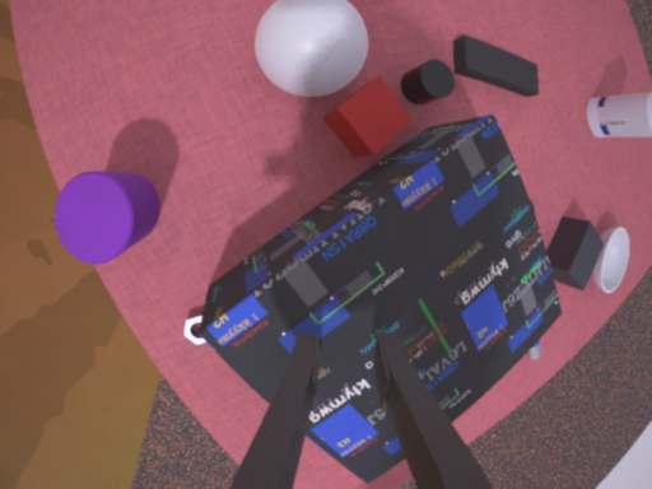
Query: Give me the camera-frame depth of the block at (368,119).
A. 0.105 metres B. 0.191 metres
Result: B.
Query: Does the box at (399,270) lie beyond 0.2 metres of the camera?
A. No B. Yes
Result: A.
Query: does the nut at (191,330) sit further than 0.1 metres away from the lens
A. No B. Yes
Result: B.
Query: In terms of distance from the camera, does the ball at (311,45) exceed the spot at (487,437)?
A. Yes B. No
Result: B.
